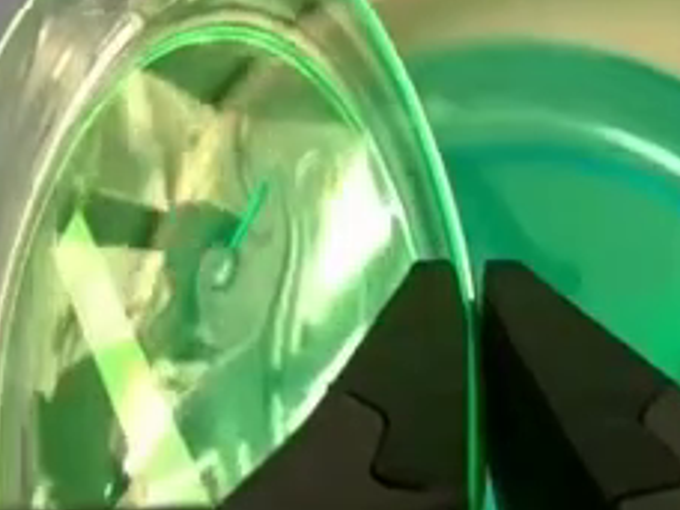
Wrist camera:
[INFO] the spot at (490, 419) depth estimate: 9.3 cm
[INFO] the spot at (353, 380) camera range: 7.6 cm
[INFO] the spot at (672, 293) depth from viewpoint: 16.0 cm
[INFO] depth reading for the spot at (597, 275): 16.7 cm
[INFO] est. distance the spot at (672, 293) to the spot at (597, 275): 1.3 cm
